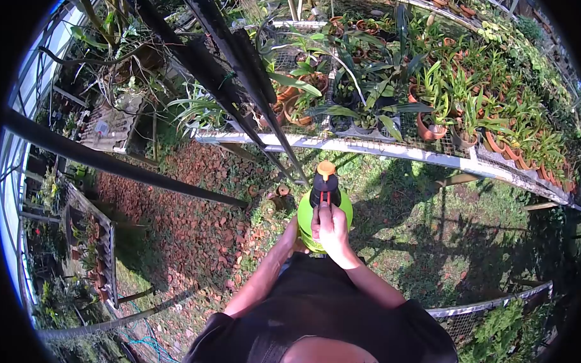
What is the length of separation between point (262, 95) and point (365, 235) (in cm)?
122.8

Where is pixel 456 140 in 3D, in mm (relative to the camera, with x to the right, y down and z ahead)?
(713, -183, 603)

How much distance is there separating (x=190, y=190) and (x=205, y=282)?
38.62 inches

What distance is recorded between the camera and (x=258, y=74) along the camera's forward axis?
0.326 m

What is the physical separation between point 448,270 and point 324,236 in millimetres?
1509

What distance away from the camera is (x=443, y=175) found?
1.239 meters

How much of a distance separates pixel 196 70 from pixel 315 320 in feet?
1.543

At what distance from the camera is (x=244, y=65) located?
285 mm

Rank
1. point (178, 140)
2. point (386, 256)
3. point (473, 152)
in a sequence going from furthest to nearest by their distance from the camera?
point (178, 140)
point (386, 256)
point (473, 152)

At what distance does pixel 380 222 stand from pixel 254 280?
114.6 centimetres

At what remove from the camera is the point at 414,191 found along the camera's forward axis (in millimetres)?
1256

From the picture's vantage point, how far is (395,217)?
1282 mm

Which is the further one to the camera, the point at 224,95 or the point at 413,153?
the point at 413,153

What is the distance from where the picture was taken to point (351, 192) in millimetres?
1375

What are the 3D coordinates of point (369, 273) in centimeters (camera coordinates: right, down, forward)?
(15.9, 18.6, 34.0)

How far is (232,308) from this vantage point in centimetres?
38.0

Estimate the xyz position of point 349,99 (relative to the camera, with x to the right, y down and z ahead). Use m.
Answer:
(0.247, -0.351, 0.753)

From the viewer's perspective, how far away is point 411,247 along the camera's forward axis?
1189mm

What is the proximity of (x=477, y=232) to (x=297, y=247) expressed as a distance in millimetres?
1588

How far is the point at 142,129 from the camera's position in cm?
165.5

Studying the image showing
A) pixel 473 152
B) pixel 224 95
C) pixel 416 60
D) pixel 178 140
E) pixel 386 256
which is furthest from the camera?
pixel 178 140

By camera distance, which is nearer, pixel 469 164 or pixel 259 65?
pixel 259 65
